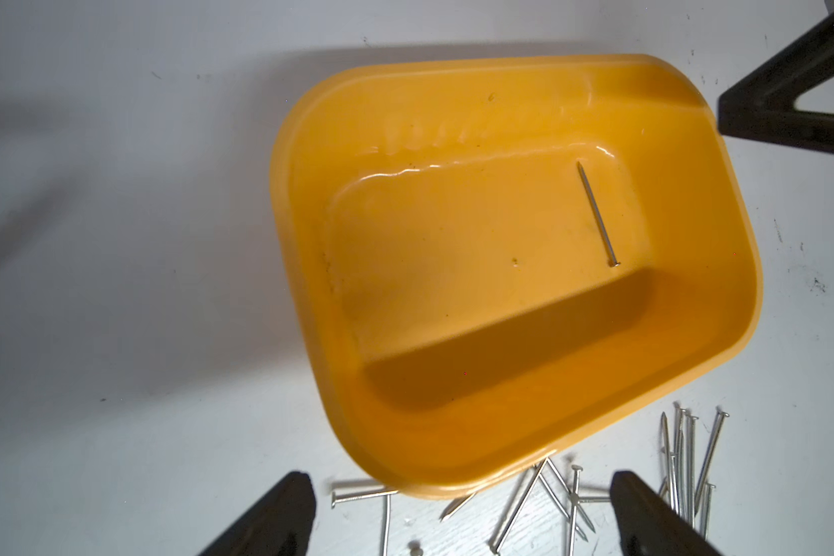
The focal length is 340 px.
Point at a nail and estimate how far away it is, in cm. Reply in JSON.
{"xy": [719, 415], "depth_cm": 26.0}
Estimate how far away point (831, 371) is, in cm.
31.3
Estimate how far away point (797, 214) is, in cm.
32.6
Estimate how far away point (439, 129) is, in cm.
18.4
